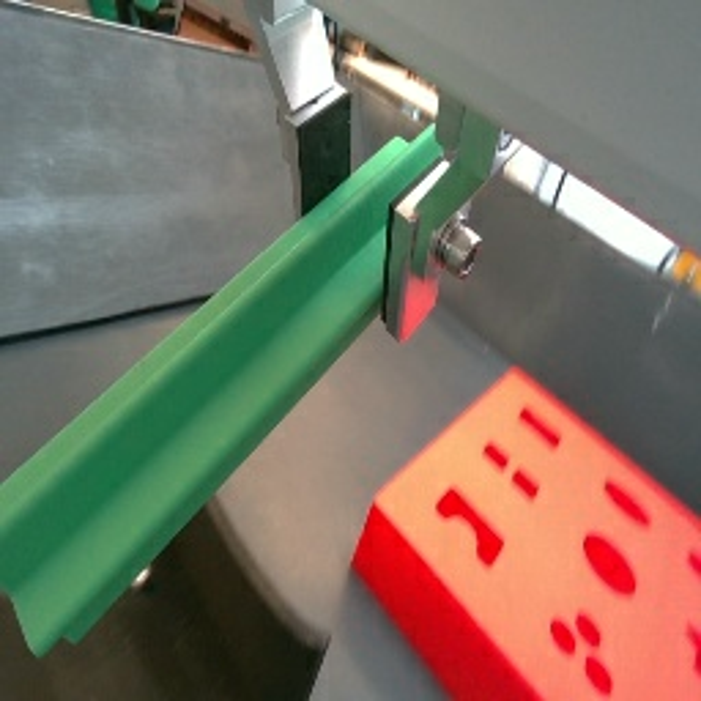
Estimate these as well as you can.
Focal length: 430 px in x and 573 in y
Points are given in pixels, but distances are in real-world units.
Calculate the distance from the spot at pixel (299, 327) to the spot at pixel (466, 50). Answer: Approx. 0.078 m.
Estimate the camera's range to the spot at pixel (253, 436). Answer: Approx. 0.119 m.
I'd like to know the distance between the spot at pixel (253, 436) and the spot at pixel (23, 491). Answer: Approx. 0.054 m.
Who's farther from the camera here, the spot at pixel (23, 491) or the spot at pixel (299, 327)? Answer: The spot at pixel (299, 327).
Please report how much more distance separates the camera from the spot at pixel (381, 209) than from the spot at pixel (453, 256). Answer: Approx. 0.030 m.
